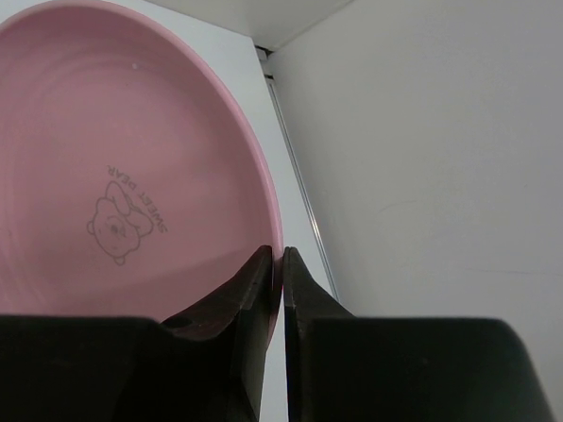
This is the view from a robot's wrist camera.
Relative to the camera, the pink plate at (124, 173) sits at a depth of 180 millimeters.
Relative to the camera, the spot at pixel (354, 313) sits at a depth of 691 millimeters.
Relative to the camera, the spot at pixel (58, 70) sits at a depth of 169 millimeters.
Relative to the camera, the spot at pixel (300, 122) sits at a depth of 704 millimeters.
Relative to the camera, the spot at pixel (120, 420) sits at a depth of 30 millimeters.
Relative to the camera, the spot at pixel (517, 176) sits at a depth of 515 millimeters.
